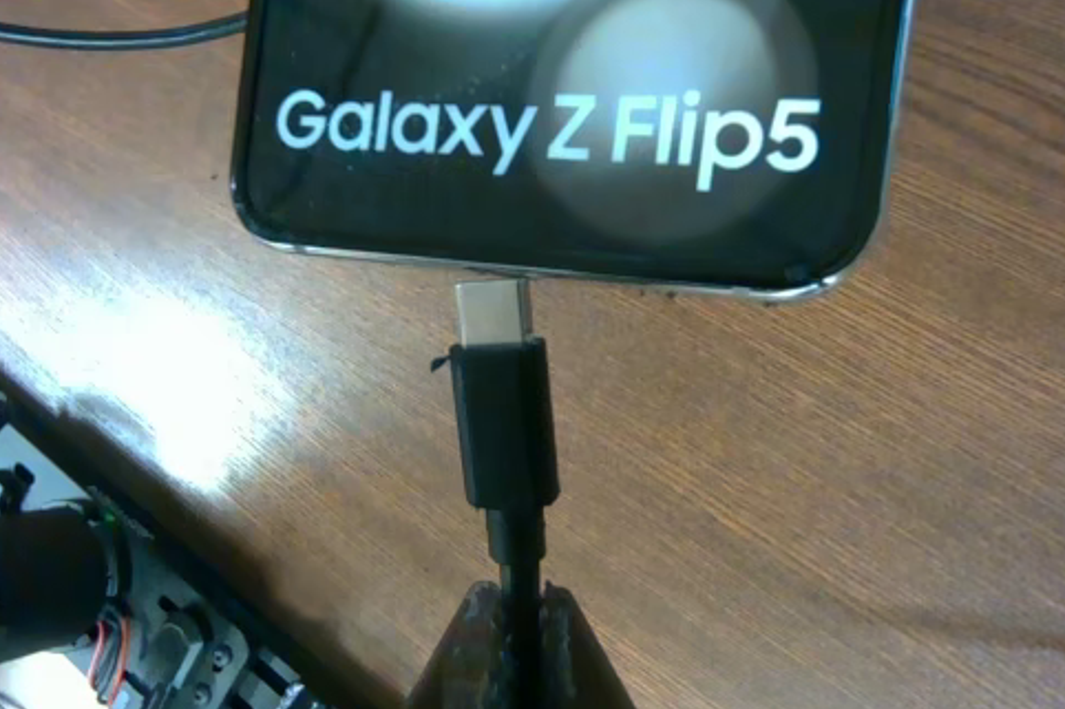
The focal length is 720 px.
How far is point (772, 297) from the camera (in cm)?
7.2
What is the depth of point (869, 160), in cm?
6.8
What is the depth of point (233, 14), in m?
0.388
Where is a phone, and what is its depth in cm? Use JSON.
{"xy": [608, 120], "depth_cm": 7.5}
